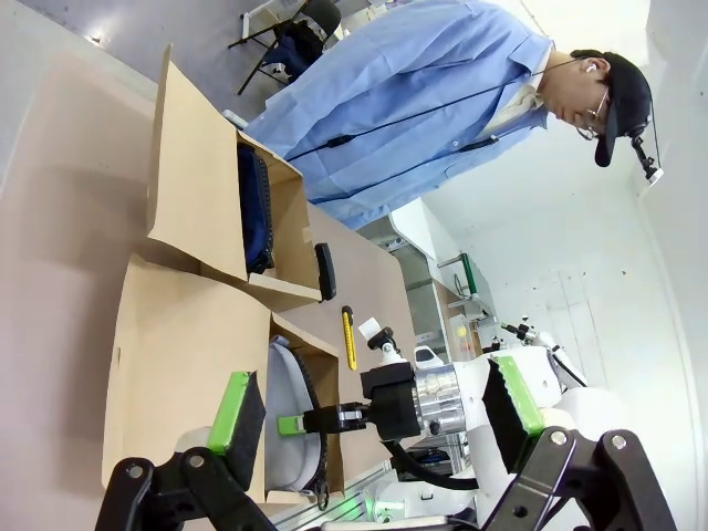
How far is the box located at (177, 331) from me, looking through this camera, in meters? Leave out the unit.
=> 0.376
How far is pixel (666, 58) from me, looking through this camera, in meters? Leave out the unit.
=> 1.993
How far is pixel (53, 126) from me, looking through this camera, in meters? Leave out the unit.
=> 0.353
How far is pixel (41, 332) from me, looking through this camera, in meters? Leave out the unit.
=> 0.300
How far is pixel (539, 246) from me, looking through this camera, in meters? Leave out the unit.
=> 3.239
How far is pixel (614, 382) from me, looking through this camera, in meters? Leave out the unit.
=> 2.606
